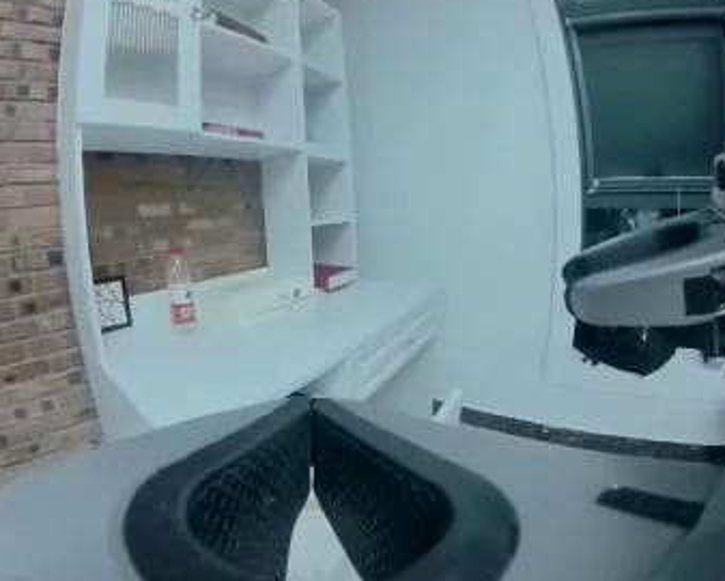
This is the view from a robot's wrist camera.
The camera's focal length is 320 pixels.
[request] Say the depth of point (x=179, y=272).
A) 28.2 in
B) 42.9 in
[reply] A) 28.2 in
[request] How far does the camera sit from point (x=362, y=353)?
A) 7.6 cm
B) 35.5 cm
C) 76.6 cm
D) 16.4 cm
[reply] C) 76.6 cm
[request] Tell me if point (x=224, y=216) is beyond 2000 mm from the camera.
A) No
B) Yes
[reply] A) No
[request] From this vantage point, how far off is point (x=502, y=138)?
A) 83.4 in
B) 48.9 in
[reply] B) 48.9 in
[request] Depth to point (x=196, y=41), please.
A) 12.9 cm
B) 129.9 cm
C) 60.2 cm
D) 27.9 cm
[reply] C) 60.2 cm
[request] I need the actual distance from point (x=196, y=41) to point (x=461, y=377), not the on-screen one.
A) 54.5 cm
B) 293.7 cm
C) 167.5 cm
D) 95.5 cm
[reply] C) 167.5 cm
